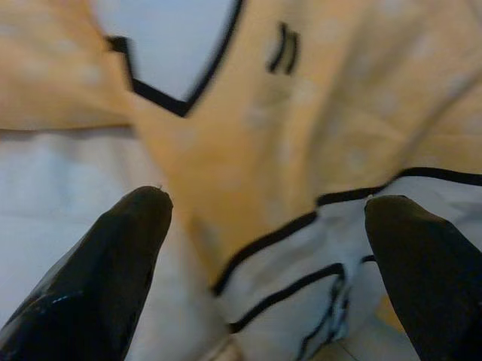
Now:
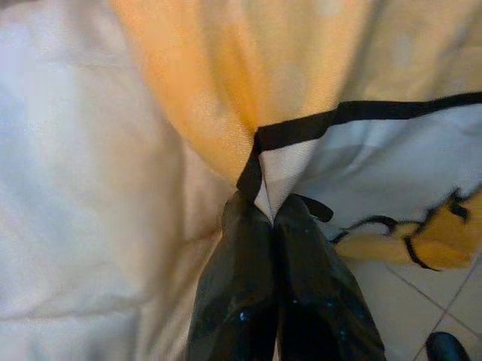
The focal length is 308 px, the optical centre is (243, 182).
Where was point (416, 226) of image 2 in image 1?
out of view
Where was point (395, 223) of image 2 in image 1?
out of view
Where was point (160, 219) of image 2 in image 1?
out of view
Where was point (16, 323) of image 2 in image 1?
out of view
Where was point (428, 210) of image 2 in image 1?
out of view
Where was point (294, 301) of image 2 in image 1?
on the gripper
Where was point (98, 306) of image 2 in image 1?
out of view
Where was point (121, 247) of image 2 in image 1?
out of view
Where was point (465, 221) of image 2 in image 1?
out of view
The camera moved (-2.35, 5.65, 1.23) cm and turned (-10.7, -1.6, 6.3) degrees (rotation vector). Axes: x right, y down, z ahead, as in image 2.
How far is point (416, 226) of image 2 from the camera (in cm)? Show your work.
Match in image 1: out of view, so can't triangulate
Depth ≈ 18.6 cm
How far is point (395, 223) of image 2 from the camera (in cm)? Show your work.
Match in image 1: out of view, so can't triangulate
Depth ≈ 17.3 cm
